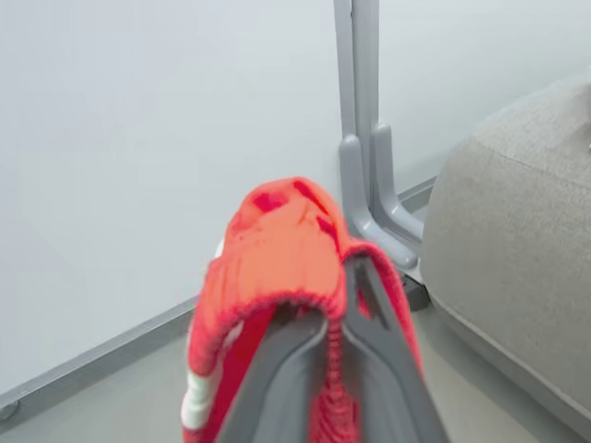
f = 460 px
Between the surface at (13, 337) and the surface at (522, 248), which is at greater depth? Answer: The surface at (13, 337).
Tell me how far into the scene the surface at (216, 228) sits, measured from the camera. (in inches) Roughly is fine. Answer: 26 inches.
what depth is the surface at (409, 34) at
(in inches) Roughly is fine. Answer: 28 inches.
